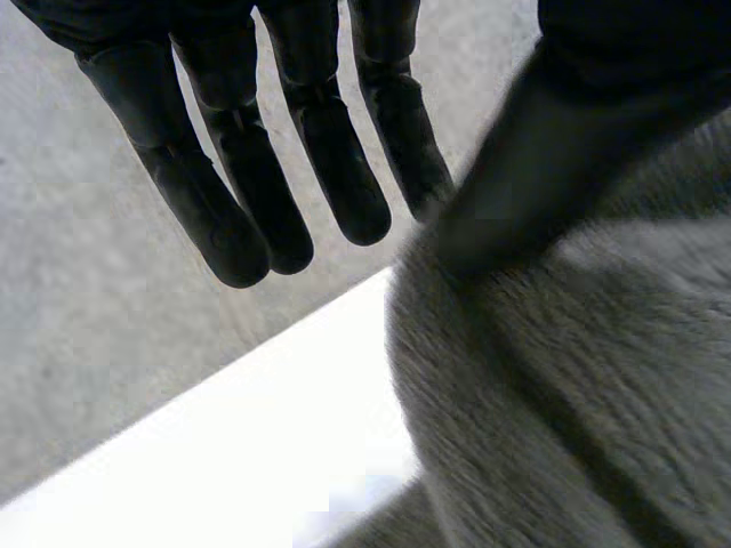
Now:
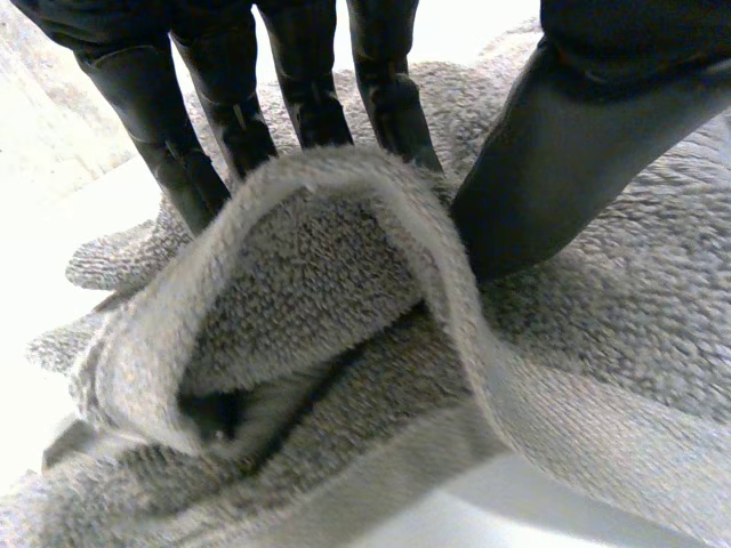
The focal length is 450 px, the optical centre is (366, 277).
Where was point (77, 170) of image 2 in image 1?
[233, 340]
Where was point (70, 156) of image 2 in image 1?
[229, 326]
